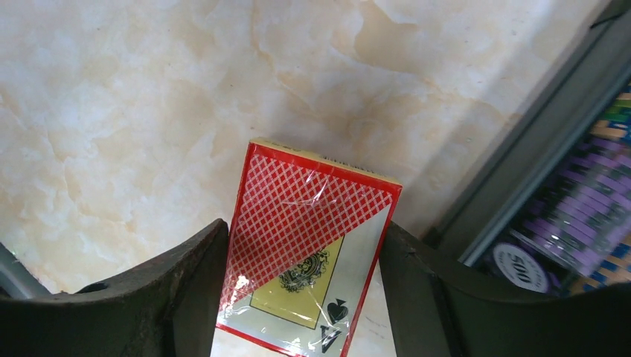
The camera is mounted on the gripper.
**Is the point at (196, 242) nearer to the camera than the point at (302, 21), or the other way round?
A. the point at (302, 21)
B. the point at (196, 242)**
B.

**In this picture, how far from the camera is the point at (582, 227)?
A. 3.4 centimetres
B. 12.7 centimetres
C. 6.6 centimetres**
B.

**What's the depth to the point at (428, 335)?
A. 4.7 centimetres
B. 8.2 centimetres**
B.

